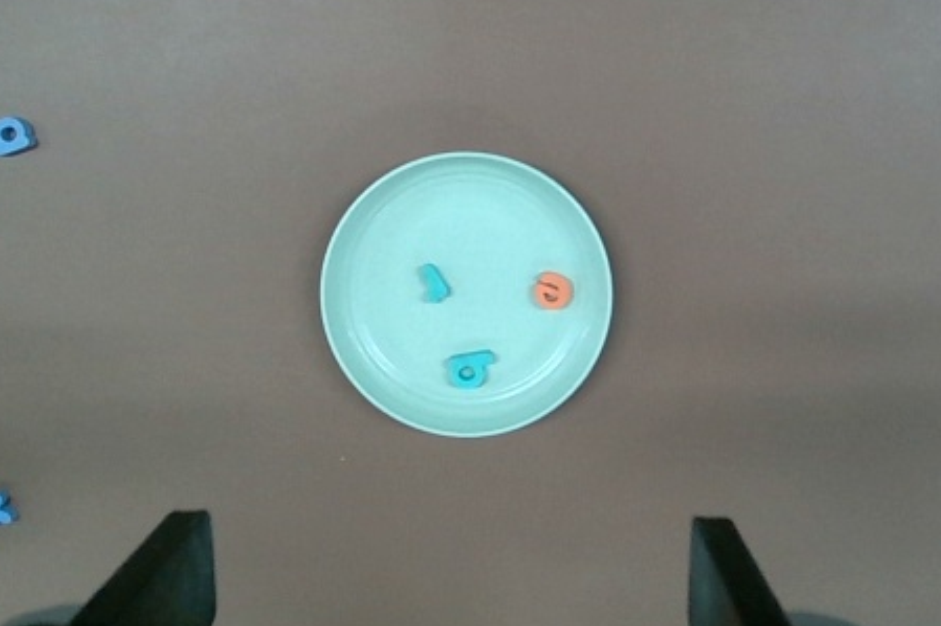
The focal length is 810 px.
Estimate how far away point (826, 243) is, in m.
0.570
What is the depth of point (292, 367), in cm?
58.7
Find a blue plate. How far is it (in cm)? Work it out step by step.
Position in the image: (449, 331)
Edge pixels: (321, 295), (610, 295)
Apparent span = 610 - 321 = 289 px
True span ~ 19.8 cm
Depth = focal length * true span / apparent span = 810 * 19.8 / 289 = 55.5 cm
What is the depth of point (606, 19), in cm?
55.0
